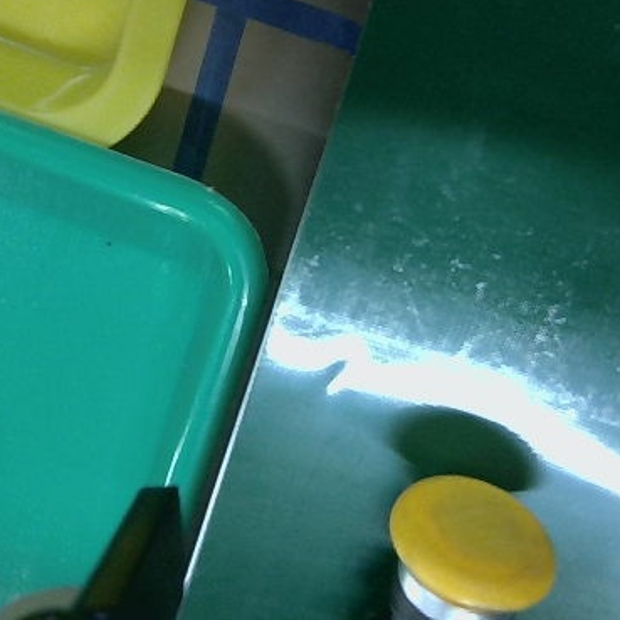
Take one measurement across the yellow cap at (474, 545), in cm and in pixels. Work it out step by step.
Physical size ≈ 3.8 cm
Endpoints: (394, 505), (552, 584)
Size in pixels = sqrt((552 - 394)^2 + (584 - 505)^2) = 177 px
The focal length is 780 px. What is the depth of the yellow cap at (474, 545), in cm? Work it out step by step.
Depth = focal length * physical size / size in pixels = 780 * 3.8 / 177 = 16.7 cm
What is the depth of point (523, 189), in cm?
17.2
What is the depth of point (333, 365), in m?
0.187
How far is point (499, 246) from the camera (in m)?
0.176
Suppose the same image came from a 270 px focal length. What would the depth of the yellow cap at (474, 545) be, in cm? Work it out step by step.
Depth = focal length * physical size / size in pixels = 270 * 3.8 / 177 = 5.8 cm
